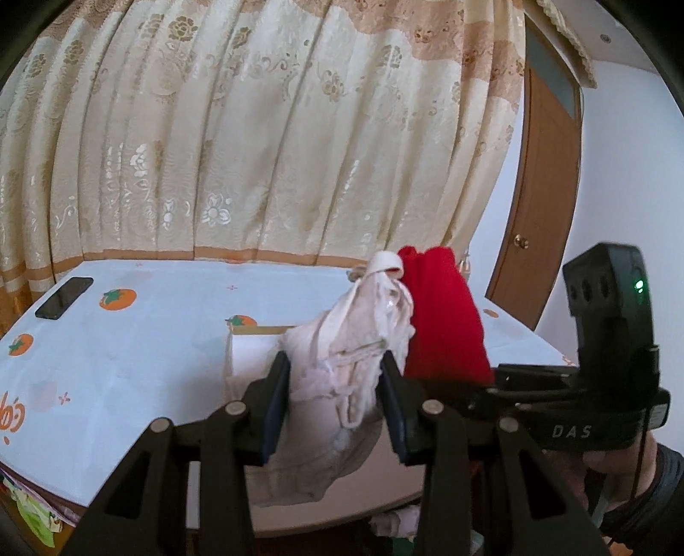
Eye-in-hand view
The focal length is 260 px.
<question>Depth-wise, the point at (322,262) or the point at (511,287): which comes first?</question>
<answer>The point at (322,262) is in front.</answer>
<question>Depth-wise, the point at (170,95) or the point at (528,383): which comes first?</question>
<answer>The point at (528,383) is in front.</answer>
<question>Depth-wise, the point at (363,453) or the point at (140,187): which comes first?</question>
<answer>The point at (363,453) is in front.</answer>
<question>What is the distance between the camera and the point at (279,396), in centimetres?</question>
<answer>Its depth is about 8.8 centimetres.</answer>
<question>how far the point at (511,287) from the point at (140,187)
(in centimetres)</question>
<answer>Roughly 156.3 centimetres in a straight line.</answer>
